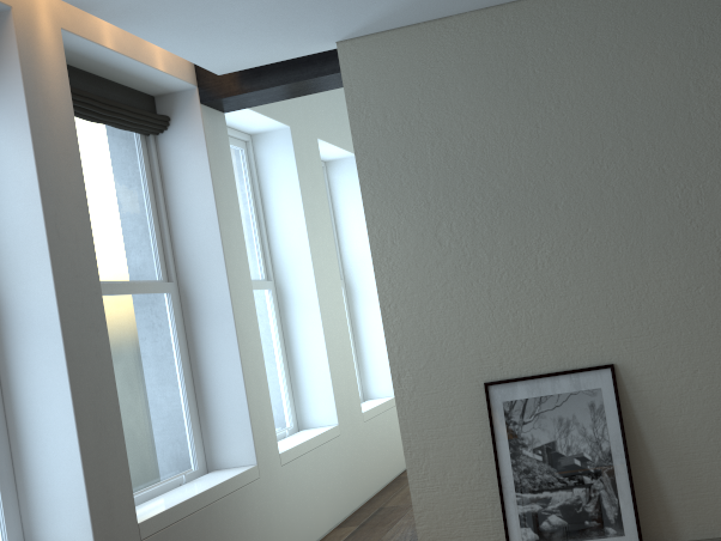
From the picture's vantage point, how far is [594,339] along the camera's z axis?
5.61 metres

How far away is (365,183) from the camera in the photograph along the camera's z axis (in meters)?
5.94

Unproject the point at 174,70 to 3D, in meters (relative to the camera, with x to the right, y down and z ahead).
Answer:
(-1.08, -1.16, 6.21)

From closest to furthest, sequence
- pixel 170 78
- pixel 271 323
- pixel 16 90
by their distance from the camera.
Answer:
1. pixel 16 90
2. pixel 170 78
3. pixel 271 323

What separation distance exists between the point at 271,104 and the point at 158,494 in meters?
3.21

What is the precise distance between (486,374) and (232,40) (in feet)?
7.35

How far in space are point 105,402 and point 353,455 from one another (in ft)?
12.5

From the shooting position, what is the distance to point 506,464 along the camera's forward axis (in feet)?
18.5

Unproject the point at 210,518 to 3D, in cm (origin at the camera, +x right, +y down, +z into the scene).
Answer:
(-79, 131, 563)

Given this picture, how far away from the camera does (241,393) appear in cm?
643

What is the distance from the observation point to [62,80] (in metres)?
4.92

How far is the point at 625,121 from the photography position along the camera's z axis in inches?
220

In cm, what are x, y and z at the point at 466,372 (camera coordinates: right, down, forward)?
(58, 56, 579)

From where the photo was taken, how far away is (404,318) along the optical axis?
5.88 meters

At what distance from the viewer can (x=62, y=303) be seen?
4590mm

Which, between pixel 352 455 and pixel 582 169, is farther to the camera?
pixel 352 455

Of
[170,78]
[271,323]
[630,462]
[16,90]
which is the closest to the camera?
[16,90]

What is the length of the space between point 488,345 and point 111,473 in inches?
83.7

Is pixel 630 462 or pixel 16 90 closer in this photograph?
pixel 16 90

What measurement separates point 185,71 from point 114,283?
142cm

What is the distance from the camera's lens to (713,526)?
5.45 meters

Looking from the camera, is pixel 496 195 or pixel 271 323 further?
pixel 271 323

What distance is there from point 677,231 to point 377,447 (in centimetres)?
423
